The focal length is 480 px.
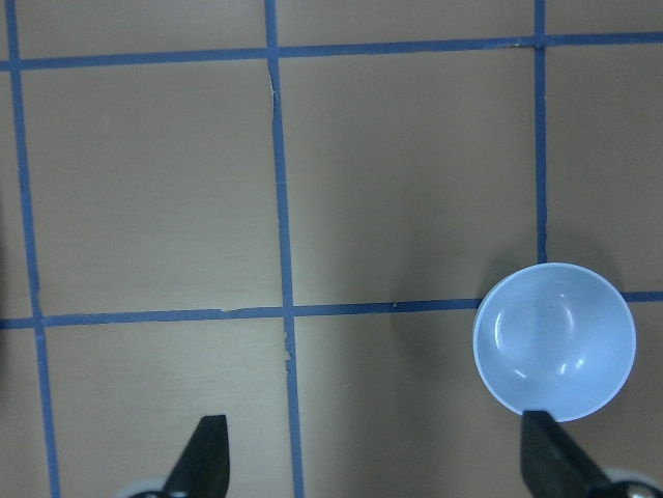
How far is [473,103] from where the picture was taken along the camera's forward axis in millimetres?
476

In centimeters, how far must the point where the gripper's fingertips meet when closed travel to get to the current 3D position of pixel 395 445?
36.0

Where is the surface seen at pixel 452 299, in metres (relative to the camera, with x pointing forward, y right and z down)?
(0.485, 0.119, 0.049)

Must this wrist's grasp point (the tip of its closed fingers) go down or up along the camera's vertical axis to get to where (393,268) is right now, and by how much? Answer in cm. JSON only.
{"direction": "up", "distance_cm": 4.0}

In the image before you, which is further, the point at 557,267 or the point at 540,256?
the point at 540,256

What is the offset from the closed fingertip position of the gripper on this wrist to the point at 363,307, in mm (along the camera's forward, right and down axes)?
(323, 17, 0)

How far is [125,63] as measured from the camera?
47.8cm

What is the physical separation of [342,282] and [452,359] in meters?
0.136

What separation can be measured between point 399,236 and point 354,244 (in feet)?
0.149

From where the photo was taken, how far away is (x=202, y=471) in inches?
4.68

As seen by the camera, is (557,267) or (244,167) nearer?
(557,267)

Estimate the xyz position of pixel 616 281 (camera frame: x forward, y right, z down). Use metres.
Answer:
(0.485, 0.286, 0.031)

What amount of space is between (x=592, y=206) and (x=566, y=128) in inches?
3.25

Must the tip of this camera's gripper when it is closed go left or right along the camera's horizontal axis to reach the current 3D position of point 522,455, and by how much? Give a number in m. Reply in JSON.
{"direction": "right", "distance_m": 0.044}

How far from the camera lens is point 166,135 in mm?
480

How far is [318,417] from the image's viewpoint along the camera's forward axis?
0.488 metres

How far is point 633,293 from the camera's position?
48.5 cm

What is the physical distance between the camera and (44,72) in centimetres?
48.0

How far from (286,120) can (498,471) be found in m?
0.415

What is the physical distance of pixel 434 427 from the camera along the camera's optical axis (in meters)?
0.488

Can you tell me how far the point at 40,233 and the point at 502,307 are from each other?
18.46 inches

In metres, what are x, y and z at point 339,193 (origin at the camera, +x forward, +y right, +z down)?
(0.480, 0.005, -0.057)

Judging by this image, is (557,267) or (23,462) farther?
(23,462)

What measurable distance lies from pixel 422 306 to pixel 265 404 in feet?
0.613

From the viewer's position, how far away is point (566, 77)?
1.554 feet
